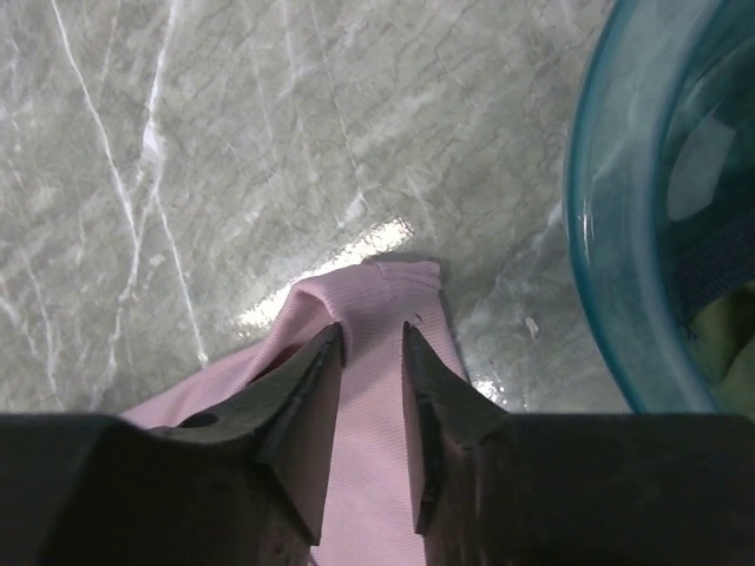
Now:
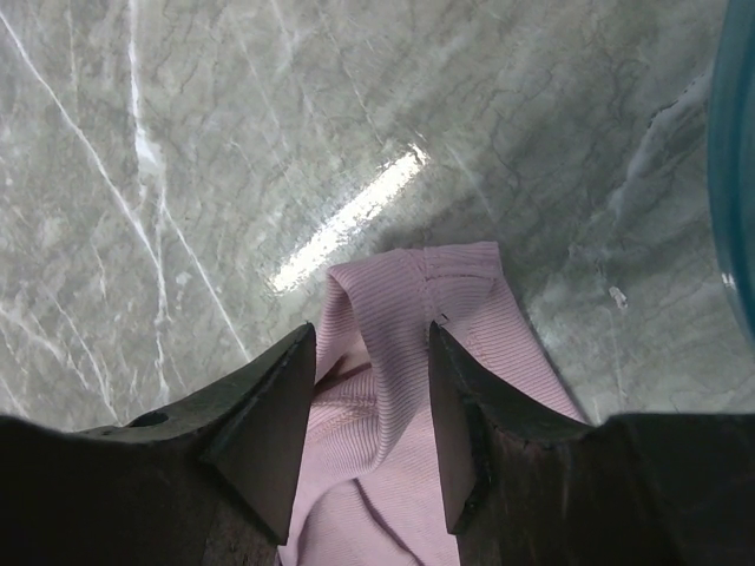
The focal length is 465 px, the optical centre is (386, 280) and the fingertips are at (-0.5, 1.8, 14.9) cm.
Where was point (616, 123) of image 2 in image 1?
[542, 180]
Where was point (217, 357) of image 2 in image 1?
[171, 340]
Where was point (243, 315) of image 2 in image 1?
[204, 302]
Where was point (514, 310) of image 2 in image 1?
[443, 327]
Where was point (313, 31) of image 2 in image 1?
[315, 68]
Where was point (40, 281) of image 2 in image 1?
[19, 243]
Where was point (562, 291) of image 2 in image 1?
[486, 316]
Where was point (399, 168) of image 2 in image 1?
[365, 189]
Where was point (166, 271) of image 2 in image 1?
[143, 251]
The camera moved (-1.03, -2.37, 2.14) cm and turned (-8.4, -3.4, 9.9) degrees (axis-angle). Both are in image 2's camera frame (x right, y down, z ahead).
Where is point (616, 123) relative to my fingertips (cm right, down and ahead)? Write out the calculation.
In image 1: (542, 180)
Lens distortion: small
Without the rotation = (542, 180) rotated by (8.4, 3.4, -9.9) degrees = (555, 73)
Shift in x = 555 − 616 = -61 px
Pixels from centre = 555 − 386 = 169 px
Depth = (focal length × move right − pixels from centre × move ahead) / shift = (465 × (-1.03) − 169 × 2.14) / (-61) = (-478.95 − 361.66) / (-61) = -840.61 / (-61) = 13.8 cm
Right of the camera = (x − centre x) × depth / focal length = (616 − 386) × 13.8 / 465 = 6.8 cm
Down from the camera = (y − centre y) × depth / focal length = (123 − 280) × 13.8 / 465 = -4.7 cm
From the fingertips = (right, down, depth) − fingertips = (6.8, -4.7, 13.8) − (-0.5, 1.8, 14.9) = (7.3, -6.5, -1.1) cm
Would closing now pinch that exact spot? no
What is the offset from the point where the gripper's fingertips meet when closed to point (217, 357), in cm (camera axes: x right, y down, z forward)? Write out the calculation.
In image 1: (171, 340)
Lens distortion: small
Without the rotation = (171, 340) rotated by (8.4, 3.4, -9.9) degrees = (213, 304)
Shift in y = 304 − 357 = -53 px
Pixels from centre = 304 − 280 = 24 px
Depth = (focal length × move down − pixels from centre × move ahead) / shift = (465 × (-2.37) − 24 × 2.14) / (-53) = (-1102.05 − 51.36) / (-53) = -1153.41 / (-53) = 21.8 cm
Right of the camera = (x − centre x) × depth / focal length = (217 − 386) × 21.8 / 465 = -7.9 cm
Down from the camera = (y − centre y) × depth / focal length = (357 − 280) × 21.8 / 465 = 3.6 cm
From the fingertips = (right, down, depth) − fingertips = (-7.9, 3.6, 21.8) − (-0.5, 1.8, 14.9) = (-7.4, 1.8, 6.9) cm
Would closing now pinch that exact spot? no
